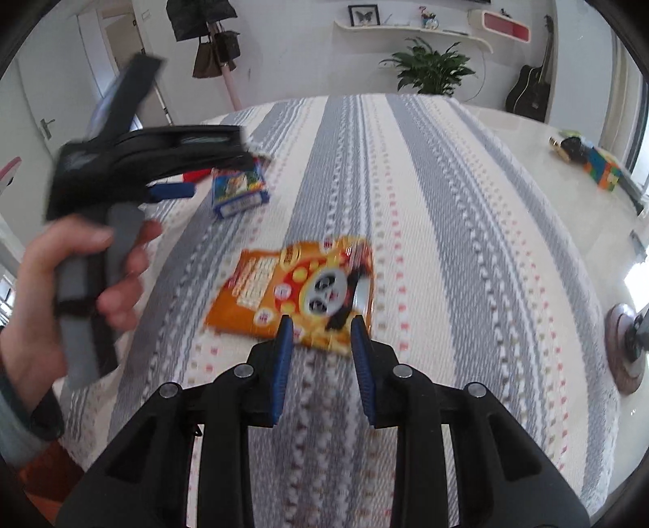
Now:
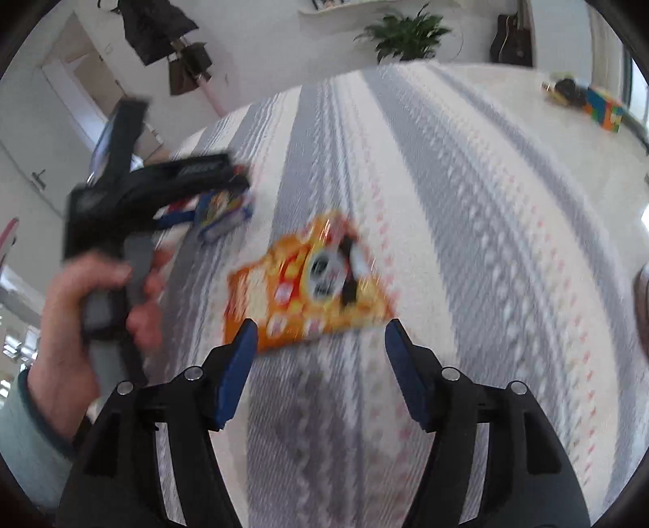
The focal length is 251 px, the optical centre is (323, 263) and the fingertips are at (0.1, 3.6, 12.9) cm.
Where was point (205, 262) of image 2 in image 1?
[219, 234]
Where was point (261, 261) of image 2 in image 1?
[276, 253]
